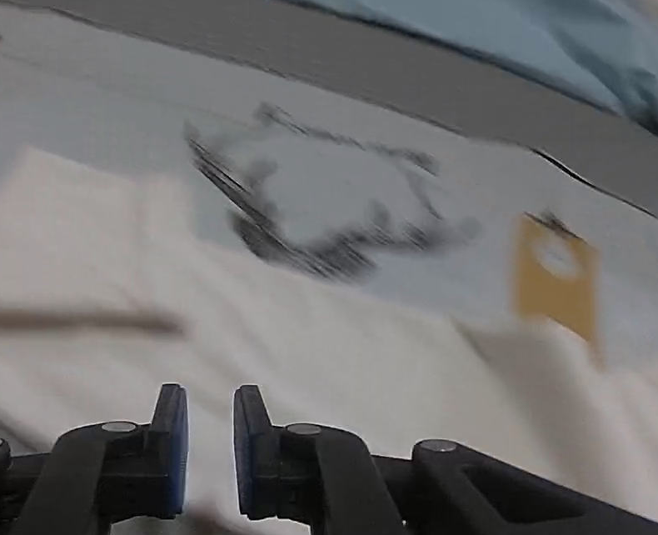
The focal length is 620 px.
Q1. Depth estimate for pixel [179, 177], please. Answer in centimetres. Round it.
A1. About 35 centimetres

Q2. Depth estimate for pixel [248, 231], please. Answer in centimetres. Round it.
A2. About 34 centimetres

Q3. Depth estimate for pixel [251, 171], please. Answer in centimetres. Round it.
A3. About 37 centimetres

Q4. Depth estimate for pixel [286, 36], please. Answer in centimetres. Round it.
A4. About 52 centimetres

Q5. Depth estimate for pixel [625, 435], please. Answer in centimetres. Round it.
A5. About 30 centimetres

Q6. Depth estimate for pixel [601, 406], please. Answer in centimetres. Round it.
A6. About 31 centimetres

